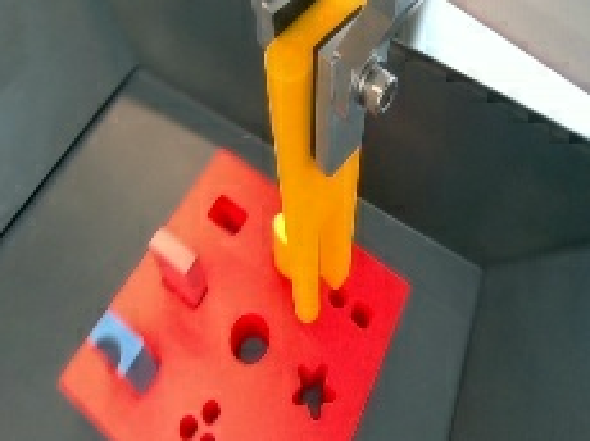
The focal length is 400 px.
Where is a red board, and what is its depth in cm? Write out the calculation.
Pixel: (211, 421)
Opposite edges: (128, 282), (352, 438)
Apparent span = sqrt((352 - 128)**2 + (438 - 282)**2) = 273 px
Physical span ~ 22.7 cm
Depth = focal length * physical span / apparent span = 400 * 22.7 / 273 = 33.3 cm
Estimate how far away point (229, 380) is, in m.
0.344
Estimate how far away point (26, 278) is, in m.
0.423
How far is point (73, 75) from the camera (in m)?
0.499
